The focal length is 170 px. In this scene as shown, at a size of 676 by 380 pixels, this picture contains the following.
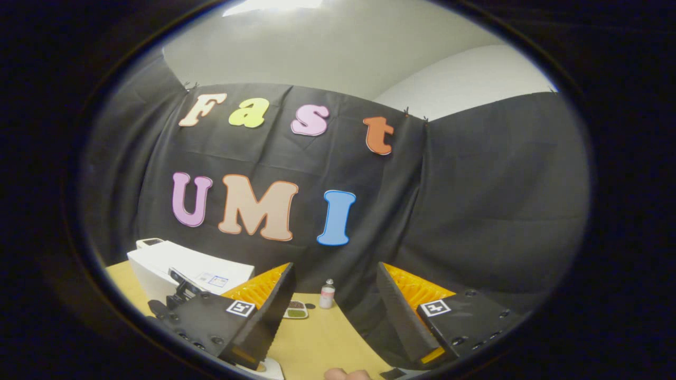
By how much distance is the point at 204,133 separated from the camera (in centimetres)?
65.8

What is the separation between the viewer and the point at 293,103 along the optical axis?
829 millimetres

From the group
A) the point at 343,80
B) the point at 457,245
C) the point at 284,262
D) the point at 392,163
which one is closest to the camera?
the point at 457,245

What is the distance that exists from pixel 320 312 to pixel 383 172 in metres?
0.855

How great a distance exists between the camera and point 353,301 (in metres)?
0.816

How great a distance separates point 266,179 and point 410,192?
0.749 metres

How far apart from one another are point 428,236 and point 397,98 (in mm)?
1648

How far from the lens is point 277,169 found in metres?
0.758

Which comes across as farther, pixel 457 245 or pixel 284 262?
pixel 284 262

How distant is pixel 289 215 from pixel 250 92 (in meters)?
0.879

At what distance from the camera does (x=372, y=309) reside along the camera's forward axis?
809mm

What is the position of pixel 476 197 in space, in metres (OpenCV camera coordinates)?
(0.581, 0.018, 0.546)

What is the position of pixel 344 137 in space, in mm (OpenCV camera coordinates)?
(25, -340, 854)

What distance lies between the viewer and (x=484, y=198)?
506 mm

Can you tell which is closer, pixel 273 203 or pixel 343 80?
pixel 273 203

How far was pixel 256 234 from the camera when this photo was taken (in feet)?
2.305

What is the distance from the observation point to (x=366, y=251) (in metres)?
0.827

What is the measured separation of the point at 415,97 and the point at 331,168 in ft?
4.107

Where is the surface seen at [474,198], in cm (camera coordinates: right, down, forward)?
(57.7, 2.4, 55.2)

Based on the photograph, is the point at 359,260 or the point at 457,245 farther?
the point at 359,260

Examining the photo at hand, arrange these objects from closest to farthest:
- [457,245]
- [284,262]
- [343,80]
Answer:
[457,245], [284,262], [343,80]

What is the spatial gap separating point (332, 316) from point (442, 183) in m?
0.884

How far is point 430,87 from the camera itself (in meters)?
1.076
